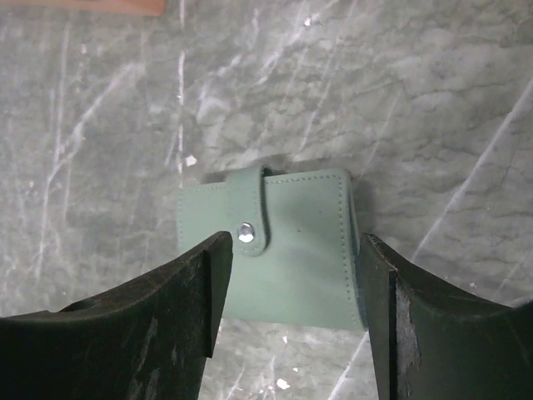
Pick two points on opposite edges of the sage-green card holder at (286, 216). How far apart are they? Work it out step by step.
True size ≈ 7.8 cm
Edge pixels: (270, 172), (270, 322)
Size in the image = 322 - 172 = 150 px
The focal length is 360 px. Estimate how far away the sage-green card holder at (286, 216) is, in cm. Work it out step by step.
Depth = focal length × true size / size in the image = 360 × 7.8 / 150 = 18.7 cm
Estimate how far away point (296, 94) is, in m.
0.177
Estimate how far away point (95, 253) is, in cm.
28.5
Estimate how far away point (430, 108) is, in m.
0.148
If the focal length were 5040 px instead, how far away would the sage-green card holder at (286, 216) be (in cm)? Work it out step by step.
Depth = focal length × true size / size in the image = 5040 × 7.8 / 150 = 262.1 cm
